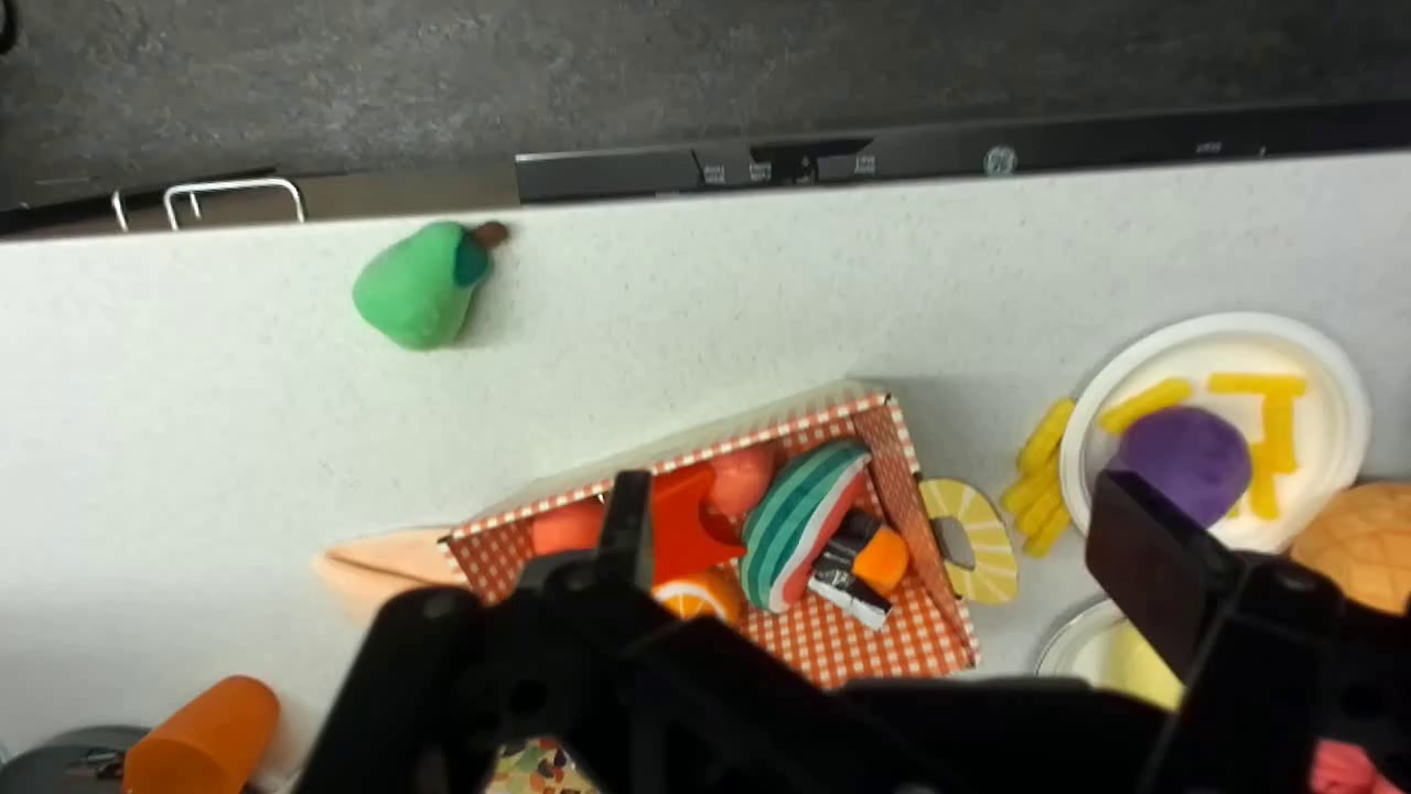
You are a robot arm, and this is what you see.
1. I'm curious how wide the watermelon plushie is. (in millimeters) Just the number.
47
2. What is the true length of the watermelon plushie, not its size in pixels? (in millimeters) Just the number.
123
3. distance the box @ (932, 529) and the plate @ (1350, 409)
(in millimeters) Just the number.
273
